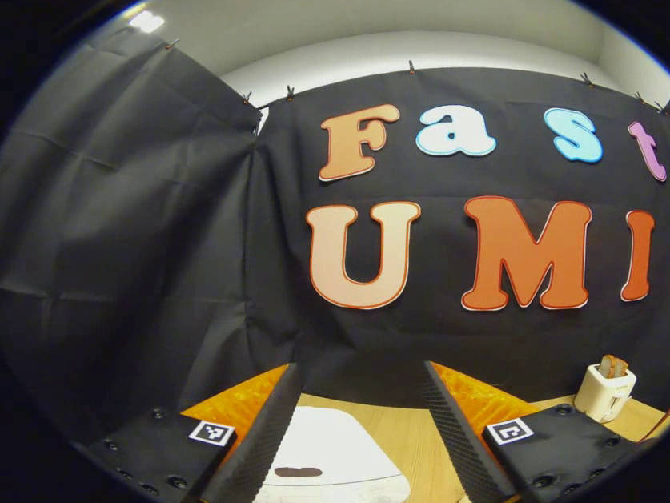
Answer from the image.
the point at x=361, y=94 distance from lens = 85.7 centimetres
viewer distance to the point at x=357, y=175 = 75.0 centimetres
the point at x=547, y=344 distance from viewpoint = 44.6 centimetres
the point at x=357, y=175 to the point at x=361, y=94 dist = 47.4 centimetres
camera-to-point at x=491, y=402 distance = 8.1 centimetres
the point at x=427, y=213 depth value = 61.3 centimetres
